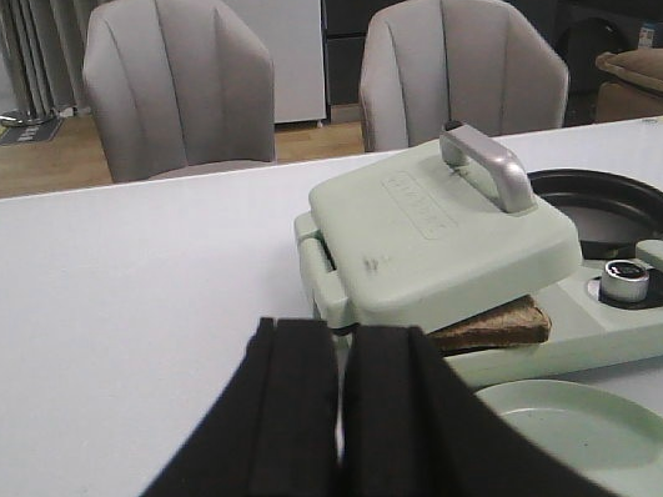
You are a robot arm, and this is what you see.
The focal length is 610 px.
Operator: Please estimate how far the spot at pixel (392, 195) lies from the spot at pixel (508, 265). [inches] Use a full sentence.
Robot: The Euclidean distance from the spot at pixel (392, 195) to the spot at pixel (508, 265) measures 6.1 inches.
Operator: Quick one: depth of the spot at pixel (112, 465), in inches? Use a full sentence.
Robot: The range from the camera to the spot at pixel (112, 465) is 17.2 inches.
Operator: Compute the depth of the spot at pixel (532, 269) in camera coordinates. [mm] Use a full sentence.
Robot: Looking through the camera, the spot at pixel (532, 269) is about 407 millimetres away.
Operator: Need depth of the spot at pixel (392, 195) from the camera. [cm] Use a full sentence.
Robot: From where the picture was taken, the spot at pixel (392, 195) is about 53.3 centimetres away.
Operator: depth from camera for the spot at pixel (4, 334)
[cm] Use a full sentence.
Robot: The estimated depth of the spot at pixel (4, 334) from the camera is 57.9 centimetres.
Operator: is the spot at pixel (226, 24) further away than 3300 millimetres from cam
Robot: no
